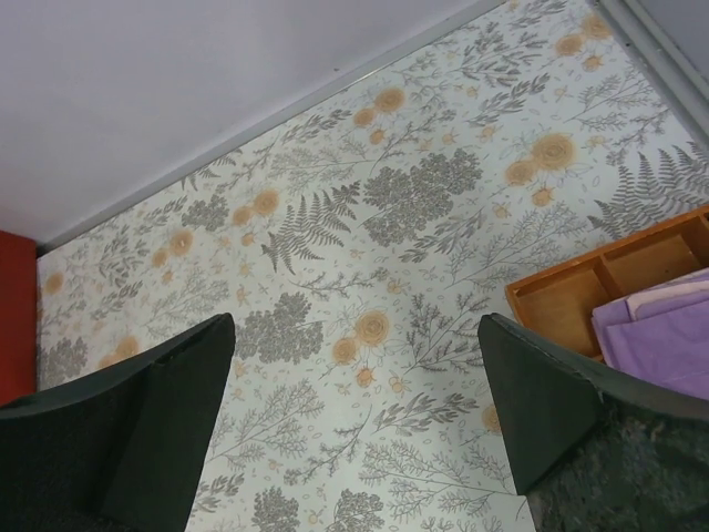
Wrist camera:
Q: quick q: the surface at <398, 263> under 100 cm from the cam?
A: yes
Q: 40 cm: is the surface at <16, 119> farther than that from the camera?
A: yes
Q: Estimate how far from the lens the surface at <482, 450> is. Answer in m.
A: 0.418 m
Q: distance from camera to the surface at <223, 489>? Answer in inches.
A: 19.7 in
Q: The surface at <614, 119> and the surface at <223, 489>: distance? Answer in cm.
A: 60.3 cm
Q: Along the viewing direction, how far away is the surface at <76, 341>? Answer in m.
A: 0.651 m
